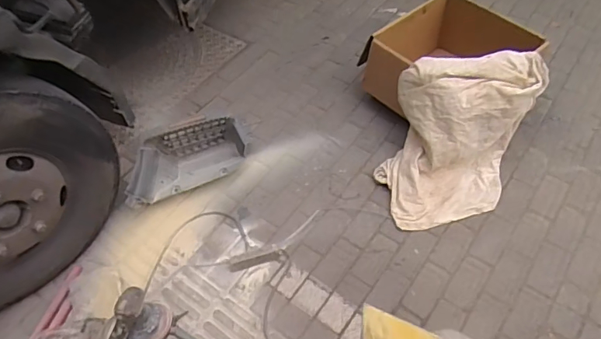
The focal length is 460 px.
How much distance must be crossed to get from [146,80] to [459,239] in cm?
161.3

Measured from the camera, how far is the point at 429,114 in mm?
1626

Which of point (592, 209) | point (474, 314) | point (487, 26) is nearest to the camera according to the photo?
point (474, 314)

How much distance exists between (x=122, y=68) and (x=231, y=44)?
0.563 m

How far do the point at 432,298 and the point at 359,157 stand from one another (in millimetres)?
621

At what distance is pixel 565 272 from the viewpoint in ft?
4.971

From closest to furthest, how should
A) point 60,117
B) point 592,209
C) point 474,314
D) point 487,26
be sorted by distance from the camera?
1. point 60,117
2. point 474,314
3. point 592,209
4. point 487,26

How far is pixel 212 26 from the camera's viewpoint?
2.390 metres

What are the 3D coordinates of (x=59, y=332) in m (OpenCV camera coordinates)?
(-0.755, 0.510, 1.434)

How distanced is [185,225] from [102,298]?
0.367 metres

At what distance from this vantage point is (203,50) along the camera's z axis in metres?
2.316

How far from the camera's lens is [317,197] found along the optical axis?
1.748 meters

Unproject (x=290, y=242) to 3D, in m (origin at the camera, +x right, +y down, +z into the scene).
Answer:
(-0.035, 0.262, 1.633)

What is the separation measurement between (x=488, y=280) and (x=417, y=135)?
57.6 centimetres

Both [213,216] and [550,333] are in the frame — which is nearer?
[550,333]

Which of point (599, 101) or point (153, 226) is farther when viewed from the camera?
point (599, 101)

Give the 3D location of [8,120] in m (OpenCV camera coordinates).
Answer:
(-0.749, -0.127, 1.175)

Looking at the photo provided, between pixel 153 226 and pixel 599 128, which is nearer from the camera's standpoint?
pixel 153 226

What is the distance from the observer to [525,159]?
1.777m

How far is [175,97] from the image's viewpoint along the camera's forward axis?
2.168 m

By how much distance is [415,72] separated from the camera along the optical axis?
5.381ft

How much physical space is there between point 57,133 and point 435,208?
1.271 m

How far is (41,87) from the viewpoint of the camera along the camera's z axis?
1322 millimetres
